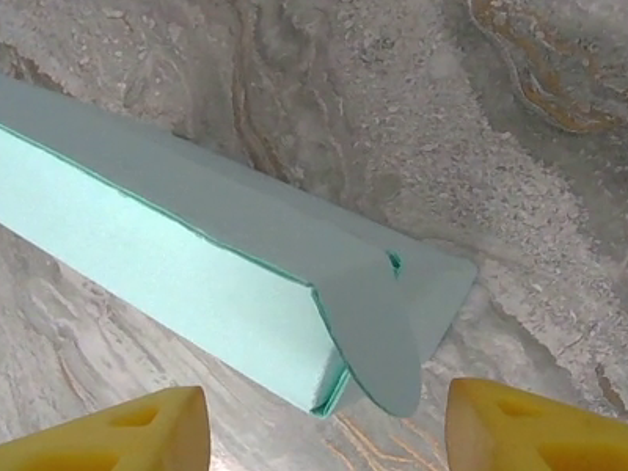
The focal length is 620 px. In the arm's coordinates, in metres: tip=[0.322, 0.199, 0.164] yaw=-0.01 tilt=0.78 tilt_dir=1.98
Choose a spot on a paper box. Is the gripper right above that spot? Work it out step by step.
Paper box: pixel (355, 292)
Where the gripper would land: (381, 395)
Gap right in the picture ≈ -0.003 m
Gap up in the picture ≈ 0.019 m
Picture right, in the arm's axes = (cos(yaw), sin(yaw)) = (cos(-0.01), sin(-0.01)) = (1.000, -0.010)
Picture up, in the arm's axes = (-sin(yaw), cos(yaw)) = (0.010, 1.000)
Move = gap right × picture right + gap up × picture up = -0.003 × (1.000, -0.010) + 0.019 × (0.010, 1.000) = (-0.003, 0.019) m
Goal = tip + move = (0.322, 0.199) + (-0.003, 0.019) = (0.319, 0.218) m
Distance to move = √((-0.003)² + 0.019²) = 0.019 m
Lined up (within 0.02 m)? 0.019 < 0.02, so yes
